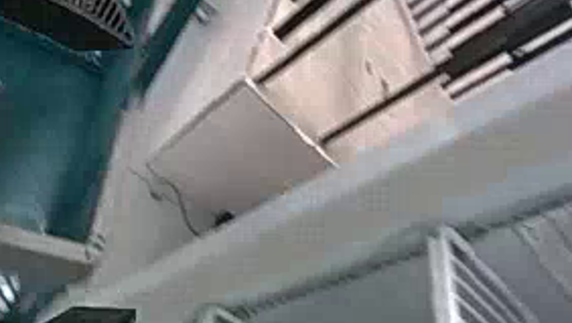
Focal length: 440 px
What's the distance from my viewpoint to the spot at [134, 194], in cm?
136.7 cm
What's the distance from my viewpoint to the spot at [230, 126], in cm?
129.5 cm
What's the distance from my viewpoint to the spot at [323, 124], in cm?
143.2 cm
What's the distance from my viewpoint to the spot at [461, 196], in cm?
33.0 cm
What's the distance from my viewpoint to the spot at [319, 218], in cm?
37.7 cm
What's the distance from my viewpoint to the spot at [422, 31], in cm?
359.3 cm
